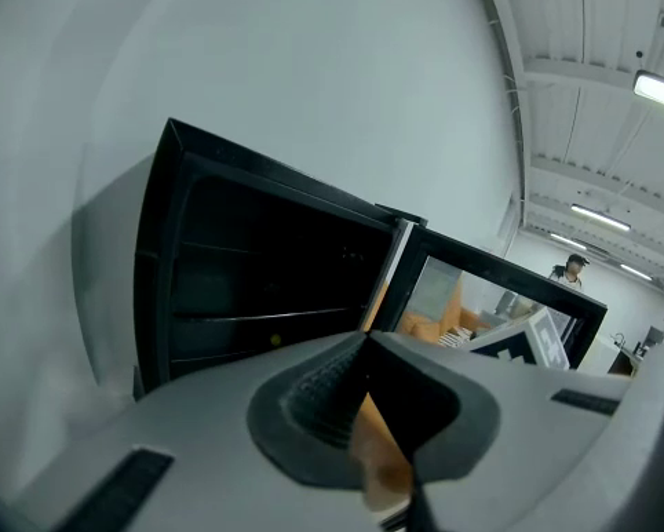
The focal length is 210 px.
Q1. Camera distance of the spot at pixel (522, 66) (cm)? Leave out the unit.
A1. 77.6

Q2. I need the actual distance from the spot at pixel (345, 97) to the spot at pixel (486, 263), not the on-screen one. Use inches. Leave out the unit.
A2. 23.4

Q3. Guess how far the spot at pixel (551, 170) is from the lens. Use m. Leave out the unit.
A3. 1.824

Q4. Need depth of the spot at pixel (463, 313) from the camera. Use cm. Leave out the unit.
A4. 170.5

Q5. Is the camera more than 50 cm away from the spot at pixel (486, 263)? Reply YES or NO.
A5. NO

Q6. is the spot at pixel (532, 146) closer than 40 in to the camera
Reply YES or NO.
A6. NO

